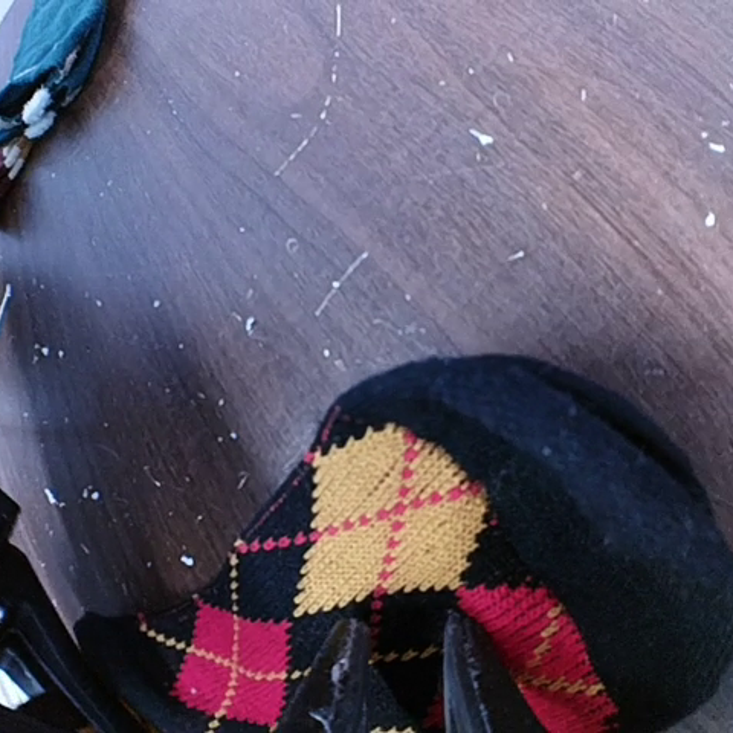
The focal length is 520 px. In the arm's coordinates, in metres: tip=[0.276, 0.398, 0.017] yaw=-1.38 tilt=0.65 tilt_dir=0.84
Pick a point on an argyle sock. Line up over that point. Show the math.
Argyle sock: at (500, 489)
Spot straight below the gripper: (407, 642)
Gap right in the picture ≈ 0.018 m
Gap up in the picture ≈ 0.032 m
Picture right, in the arm's axes = (cos(yaw), sin(yaw)) = (cos(-1.38), sin(-1.38)) = (0.190, -0.982)
Picture up, in the arm's axes = (-sin(yaw), cos(yaw)) = (0.982, 0.190)
Move = gap right · picture right + gap up · picture up = 0.018 · (0.190, -0.982) + 0.032 · (0.982, 0.190) = (0.035, -0.012) m
Target = tip + move = (0.276, 0.398) + (0.035, -0.012) = (0.311, 0.386) m
Distance to move = √(0.035² + (-0.012)²) = 0.037 m
Lined up to begin with (within 0.02 m)? 0.037 ≥ 0.02, so no
